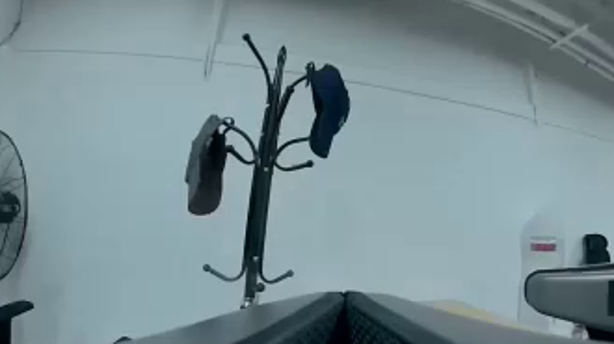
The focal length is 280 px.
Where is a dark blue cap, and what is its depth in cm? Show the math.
Pixel: (328, 110)
Edges: (328, 63), (330, 149)
Size in pixels = √((330 - 328)² + (149 - 63)²) = 86 px
Physical size ≈ 27.6 cm
Distance from the camera = focal length × physical size / size in pixels = 280 × 27.6 / 86 = 89.9 cm
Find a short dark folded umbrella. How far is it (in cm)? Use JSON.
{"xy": [205, 166], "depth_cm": 88.2}
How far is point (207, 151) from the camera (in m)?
0.87
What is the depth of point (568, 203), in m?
2.26
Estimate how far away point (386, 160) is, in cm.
190.2
